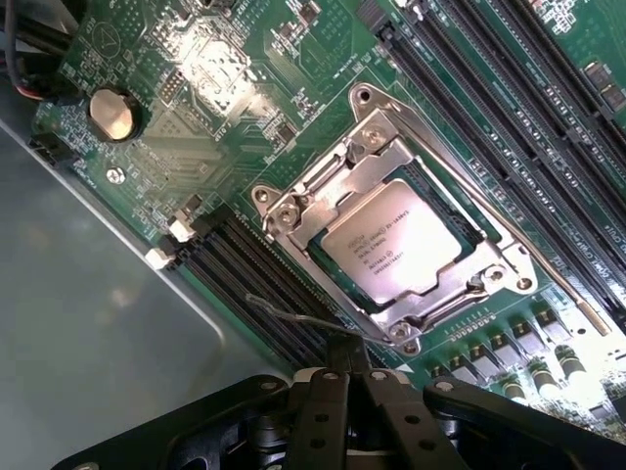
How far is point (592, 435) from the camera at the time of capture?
0.08 m

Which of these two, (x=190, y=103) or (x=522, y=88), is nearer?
(x=522, y=88)

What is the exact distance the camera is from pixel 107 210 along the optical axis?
179 millimetres

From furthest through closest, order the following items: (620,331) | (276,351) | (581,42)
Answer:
(276,351) → (620,331) → (581,42)

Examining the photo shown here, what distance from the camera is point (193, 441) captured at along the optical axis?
0.270 ft

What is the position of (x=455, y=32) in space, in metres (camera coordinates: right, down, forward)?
(0.044, -0.064, 0.118)

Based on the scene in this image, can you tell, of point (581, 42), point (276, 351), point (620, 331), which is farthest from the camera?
point (276, 351)

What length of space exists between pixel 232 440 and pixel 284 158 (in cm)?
10.0

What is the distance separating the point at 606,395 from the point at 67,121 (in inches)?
10.25

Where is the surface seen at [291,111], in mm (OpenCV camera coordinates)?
(-8, -48, 143)

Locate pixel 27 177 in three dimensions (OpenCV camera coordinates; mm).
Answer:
(-121, -26, 162)

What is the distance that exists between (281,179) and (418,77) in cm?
6.3

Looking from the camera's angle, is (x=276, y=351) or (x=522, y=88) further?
(x=276, y=351)

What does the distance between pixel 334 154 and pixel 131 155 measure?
91mm

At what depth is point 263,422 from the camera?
97mm

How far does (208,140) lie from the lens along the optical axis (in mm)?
155

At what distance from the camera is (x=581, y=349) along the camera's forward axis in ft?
0.51

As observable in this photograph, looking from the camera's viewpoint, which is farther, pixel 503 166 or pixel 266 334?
pixel 266 334

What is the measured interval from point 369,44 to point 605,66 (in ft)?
0.24

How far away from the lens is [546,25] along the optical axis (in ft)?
0.37

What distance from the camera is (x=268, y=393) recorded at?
0.10 metres

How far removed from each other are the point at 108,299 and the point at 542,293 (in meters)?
0.17

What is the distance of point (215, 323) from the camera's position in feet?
0.61
